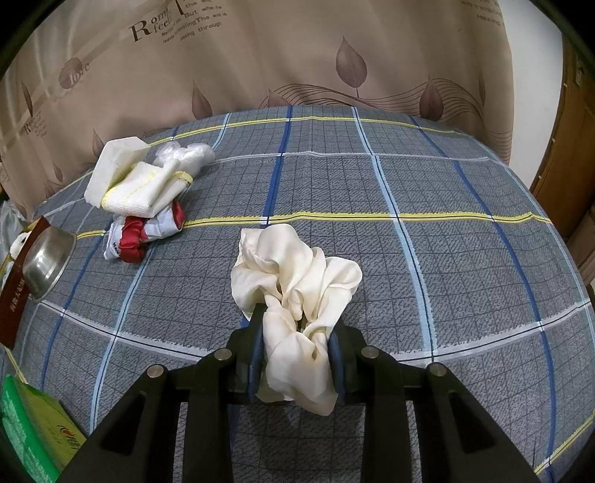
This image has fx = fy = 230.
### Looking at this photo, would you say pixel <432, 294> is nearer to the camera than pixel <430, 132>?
yes

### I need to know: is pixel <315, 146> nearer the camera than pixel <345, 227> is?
no

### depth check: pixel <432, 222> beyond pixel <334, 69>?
no

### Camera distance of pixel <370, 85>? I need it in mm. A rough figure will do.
298

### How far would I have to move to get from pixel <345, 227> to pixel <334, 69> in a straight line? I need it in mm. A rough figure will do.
305

